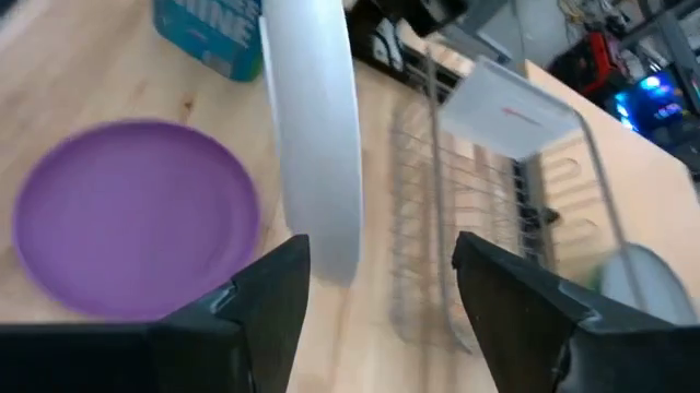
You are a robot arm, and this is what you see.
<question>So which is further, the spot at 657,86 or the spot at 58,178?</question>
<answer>The spot at 657,86</answer>
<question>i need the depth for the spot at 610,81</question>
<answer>2.510 meters</answer>
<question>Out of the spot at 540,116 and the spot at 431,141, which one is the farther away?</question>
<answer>The spot at 431,141</answer>
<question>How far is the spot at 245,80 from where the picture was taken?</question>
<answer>0.444 meters</answer>
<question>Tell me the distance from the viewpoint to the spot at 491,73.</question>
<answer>0.448 meters</answer>
